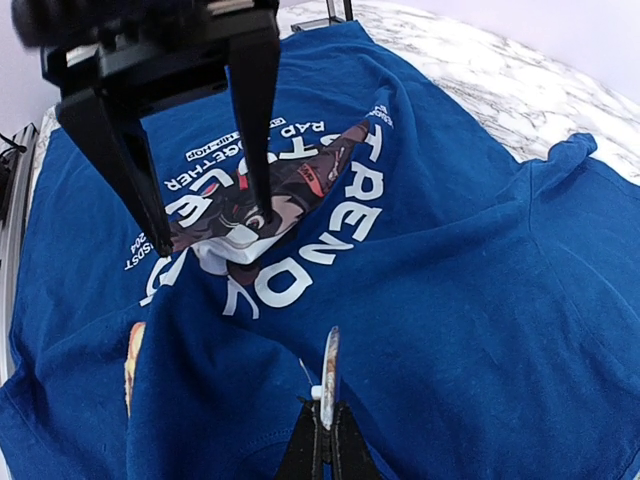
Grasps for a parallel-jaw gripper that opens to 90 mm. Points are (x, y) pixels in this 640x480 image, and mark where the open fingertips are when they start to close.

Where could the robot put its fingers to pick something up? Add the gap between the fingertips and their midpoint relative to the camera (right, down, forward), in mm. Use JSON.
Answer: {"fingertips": [[505, 161], [561, 203]], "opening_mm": 52, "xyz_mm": [149, -40, 207]}

